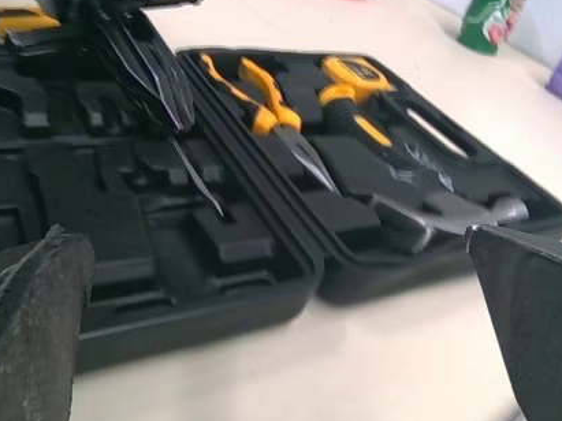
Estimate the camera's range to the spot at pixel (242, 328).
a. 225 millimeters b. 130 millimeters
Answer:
a. 225 millimeters
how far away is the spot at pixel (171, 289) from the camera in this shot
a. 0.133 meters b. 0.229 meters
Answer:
b. 0.229 meters
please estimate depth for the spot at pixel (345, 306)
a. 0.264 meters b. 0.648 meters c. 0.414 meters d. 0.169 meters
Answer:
a. 0.264 meters
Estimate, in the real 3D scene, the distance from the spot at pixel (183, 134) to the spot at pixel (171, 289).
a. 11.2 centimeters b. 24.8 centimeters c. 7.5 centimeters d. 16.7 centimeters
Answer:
a. 11.2 centimeters
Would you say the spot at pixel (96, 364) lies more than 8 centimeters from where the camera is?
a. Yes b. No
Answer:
a. Yes
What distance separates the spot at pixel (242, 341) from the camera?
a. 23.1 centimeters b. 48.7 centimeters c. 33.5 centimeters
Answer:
a. 23.1 centimeters
